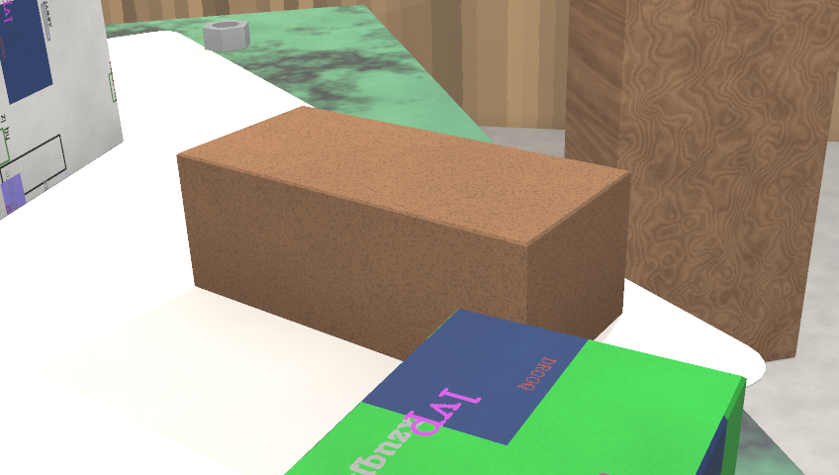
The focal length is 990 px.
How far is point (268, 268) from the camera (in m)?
0.37
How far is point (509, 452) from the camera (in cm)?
17.0
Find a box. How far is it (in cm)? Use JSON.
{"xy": [403, 229], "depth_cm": 31.9}
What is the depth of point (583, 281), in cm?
33.0
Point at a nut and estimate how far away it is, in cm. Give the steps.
Location: (227, 36)
Edges: (204, 38), (248, 33)
Size in pixels = √((248 − 204)² + (38 − 33)²) = 44 px
Real size ≈ 3.4 cm
Distance from the camera = focal length × real size / size in pixels = 990 × 3.4 / 44 = 76.5 cm
